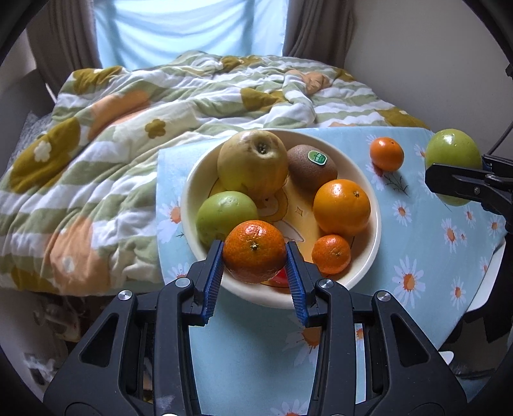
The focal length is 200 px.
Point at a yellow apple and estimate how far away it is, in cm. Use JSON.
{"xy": [253, 163], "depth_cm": 16.7}
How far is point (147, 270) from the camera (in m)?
0.328
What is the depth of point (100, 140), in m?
0.448
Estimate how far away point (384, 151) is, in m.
0.235
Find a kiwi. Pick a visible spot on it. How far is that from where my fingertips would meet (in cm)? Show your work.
Where the fingertips would meet: pixel (254, 247), depth ≈ 13.1 cm
Kiwi: pixel (312, 166), depth ≈ 19.7 cm
Forward = object depth − fingertip depth = 19.7 − 13.1 = 6.6 cm
Right of the fingertips ≈ 6.0 cm
Down from the fingertips ≈ -6.5 cm
Total distance = √(forward² + right² + down²) = √(6.6² + 6.0² + (-6.5)²) = 11.0 cm
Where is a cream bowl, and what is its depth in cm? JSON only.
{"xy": [372, 236], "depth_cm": 16.5}
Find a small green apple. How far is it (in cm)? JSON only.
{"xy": [224, 216], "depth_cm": 14.6}
